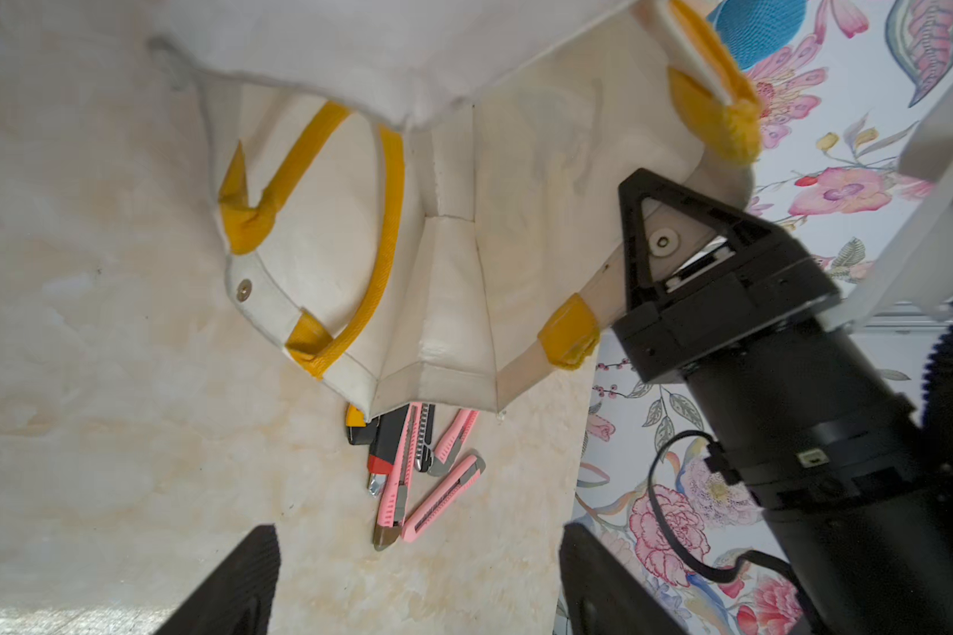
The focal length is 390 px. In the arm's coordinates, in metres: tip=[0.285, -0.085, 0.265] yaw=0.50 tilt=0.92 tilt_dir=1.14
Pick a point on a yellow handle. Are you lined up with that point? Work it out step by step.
Yellow handle: at (314, 348)
Where the gripper would land if it went straight down: (157, 413)
Error right in the picture ≈ 0.057 m
Error up in the picture ≈ 0.043 m
Picture right, in the arm's axes = (cos(yaw), sin(yaw)) = (cos(0.50), sin(0.50)) = (0.878, 0.479)
Picture up, in the arm's axes = (-sin(yaw), cos(yaw)) = (-0.479, 0.878)
Move = error right × picture right + error up × picture up = 0.057 × (0.878, 0.479) + 0.043 × (-0.479, 0.878) = (0.029, 0.065) m
Target = tip + move = (0.285, -0.085) + (0.029, 0.065) = (0.314, -0.020) m
Length of the move = √(0.029² + 0.065²) = 0.071 m
Lined up (within 0.02 m)? 0.071 ≥ 0.02, so no
